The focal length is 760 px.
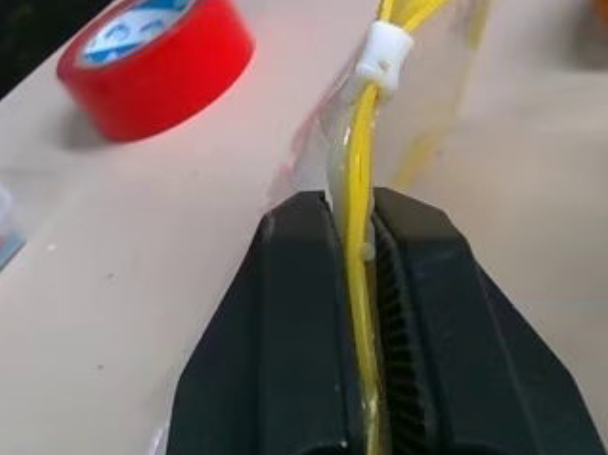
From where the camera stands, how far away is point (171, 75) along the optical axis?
1.337 ft

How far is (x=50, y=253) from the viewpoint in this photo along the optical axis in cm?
37.5

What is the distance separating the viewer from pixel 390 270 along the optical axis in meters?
0.077

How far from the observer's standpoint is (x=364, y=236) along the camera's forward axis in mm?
83

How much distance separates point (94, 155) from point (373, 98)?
1.201 feet

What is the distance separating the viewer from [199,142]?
1.276ft

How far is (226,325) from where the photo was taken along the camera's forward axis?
7.3cm

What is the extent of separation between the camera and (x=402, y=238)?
0.079 m

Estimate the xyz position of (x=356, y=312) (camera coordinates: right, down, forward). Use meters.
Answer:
(0.005, 0.009, 0.079)

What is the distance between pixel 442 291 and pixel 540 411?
0.045 feet

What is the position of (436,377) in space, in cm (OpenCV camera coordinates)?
(1.1, 1.3, 6.5)

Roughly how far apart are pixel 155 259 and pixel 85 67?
0.147 meters

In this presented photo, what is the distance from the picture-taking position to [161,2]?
0.448 m

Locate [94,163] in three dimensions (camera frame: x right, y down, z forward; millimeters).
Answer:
(-119, -36, 426)

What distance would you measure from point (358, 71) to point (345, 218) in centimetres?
2.1

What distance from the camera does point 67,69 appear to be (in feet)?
1.383
